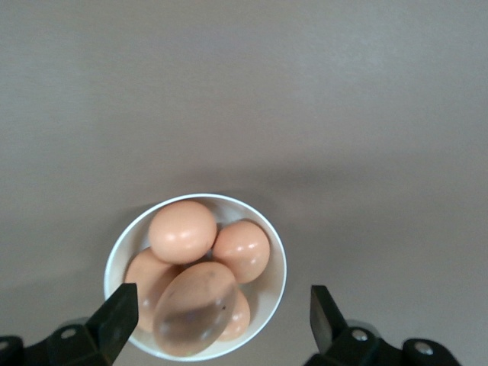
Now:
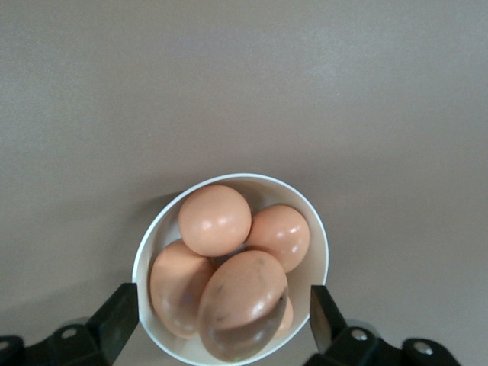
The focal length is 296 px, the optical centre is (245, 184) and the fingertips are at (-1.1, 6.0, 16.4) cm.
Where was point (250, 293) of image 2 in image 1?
[195, 301]
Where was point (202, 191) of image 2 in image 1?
[171, 206]
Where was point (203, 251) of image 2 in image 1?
[166, 259]
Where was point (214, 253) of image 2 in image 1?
[177, 261]
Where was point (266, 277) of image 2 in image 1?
[213, 287]
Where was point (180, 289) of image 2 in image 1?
[146, 289]
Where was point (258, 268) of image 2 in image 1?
[208, 279]
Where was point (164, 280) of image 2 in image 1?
[134, 280]
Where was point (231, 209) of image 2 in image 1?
[194, 224]
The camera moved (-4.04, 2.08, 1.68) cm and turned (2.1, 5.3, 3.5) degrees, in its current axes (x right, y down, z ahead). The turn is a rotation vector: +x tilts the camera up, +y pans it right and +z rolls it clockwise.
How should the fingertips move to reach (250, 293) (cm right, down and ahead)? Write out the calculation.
Same point in image 1: (195, 301)
Lens distortion: small
With the camera's turn undone = (195, 301) rotated by (-2.1, -5.3, -3.5) degrees = (173, 320)
Disparity in x = 173 - 250 = -77 px
Pixels from centre = 173 - 245 = -72 px
Depth = (focal length · move right - pixels from centre · move ahead) / disparity = (296 · (-4.04) - (-72) · 1.68) / (-77) = (-1195.84 - (-120.96)) / (-77) = -1074.88 / (-77) = 14.0 cm
Right of the camera = (x - centre x) · depth / focal length = (250 - 245) · 14.0 / 296 = 0.2 cm
Down from the camera = (y - centre y) · depth / focal length = (293 - 184) · 14.0 / 296 = 5.2 cm
Offset = (right, down, depth) - fingertips = (0.2, 5.2, 14.0) - (-1.1, 6.0, 16.4) = (1.3, -0.8, -2.4) cm
Is that point where the fingertips would close? maybe
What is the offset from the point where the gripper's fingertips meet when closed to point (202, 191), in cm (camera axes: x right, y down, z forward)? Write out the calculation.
Same point in image 1: (171, 206)
Lens distortion: small
With the camera's turn undone = (171, 206) rotated by (-2.1, -5.3, -3.5) degrees = (143, 223)
Disparity in x = 143 - 202 = -59 px
Pixels from centre = 143 - 245 = -102 px
Depth = (focal length · move right - pixels from centre · move ahead) / disparity = (296 · (-4.04) - (-102) · 1.68) / (-59) = (-1195.84 - (-171.36)) / (-59) = -1024.48 / (-59) = 17.4 cm
Right of the camera = (x - centre x) · depth / focal length = (202 - 245) · 17.4 / 296 = -2.5 cm
Down from the camera = (y - centre y) · depth / focal length = (191 - 184) · 17.4 / 296 = 0.4 cm
Offset = (right, down, depth) - fingertips = (-2.5, 0.4, 17.4) - (-1.1, 6.0, 16.4) = (-1.4, -5.6, 1.0) cm
Is that point where the fingertips would close? no
